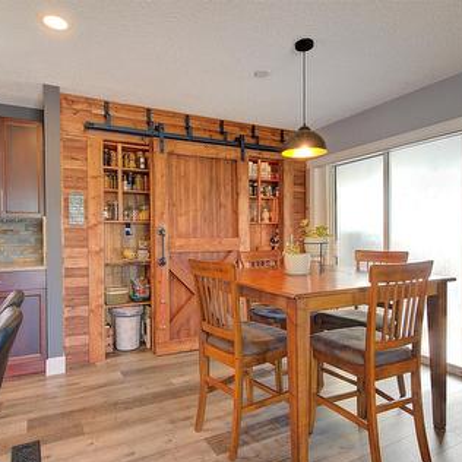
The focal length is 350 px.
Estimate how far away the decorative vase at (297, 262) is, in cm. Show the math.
Opposite edges: (283, 264), (311, 264)
Physical size ≈ 18.4 cm
Size in the image = 311 - 283 = 28 px
Depth = focal length * physical size / size in the image = 350 * 18.4 / 28 = 230.0 cm
